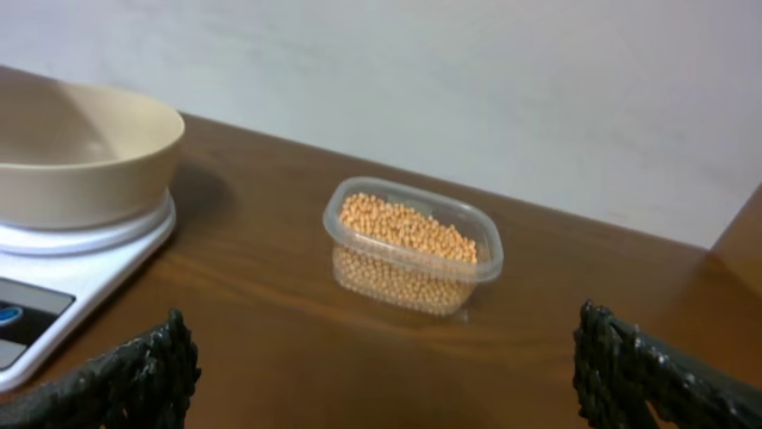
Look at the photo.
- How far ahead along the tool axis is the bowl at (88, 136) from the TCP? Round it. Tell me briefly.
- Roughly 28 cm.
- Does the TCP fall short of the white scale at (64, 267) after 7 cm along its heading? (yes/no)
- yes
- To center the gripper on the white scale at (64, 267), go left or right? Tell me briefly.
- Going by the photo, left.
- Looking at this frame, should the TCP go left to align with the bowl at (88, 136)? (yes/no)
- yes
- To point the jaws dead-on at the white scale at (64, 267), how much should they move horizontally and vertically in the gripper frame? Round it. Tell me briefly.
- You'd move 23 cm to the left and 8 cm down.
